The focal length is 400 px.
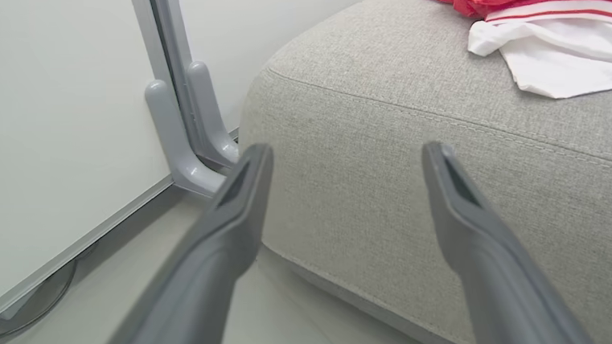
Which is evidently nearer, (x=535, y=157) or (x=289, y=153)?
(x=535, y=157)

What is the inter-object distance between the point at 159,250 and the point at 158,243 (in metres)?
0.016

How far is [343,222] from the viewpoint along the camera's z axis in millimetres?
374

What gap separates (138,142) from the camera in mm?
622

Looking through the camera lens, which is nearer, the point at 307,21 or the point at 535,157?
the point at 535,157

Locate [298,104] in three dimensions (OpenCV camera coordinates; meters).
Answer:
(-0.006, -0.062, 0.363)

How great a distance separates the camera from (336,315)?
1.787 ft

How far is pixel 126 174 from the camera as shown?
0.622 meters

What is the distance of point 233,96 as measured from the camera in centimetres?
75.5

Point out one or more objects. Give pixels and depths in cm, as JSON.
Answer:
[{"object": "seat", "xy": [567, 185], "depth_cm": 24.0}, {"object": "grey metal leg", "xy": [167, 118], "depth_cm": 64.1}]

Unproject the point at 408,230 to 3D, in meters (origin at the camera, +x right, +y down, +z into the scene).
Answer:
(0.086, 0.049, 0.328)

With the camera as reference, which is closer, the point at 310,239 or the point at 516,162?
the point at 516,162

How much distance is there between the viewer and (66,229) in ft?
1.886

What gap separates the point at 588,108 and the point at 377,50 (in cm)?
18.2

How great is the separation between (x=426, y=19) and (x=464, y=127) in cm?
16.6

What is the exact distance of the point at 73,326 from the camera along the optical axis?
1.908ft

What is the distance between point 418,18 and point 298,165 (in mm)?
198

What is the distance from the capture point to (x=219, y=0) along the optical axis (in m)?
0.648
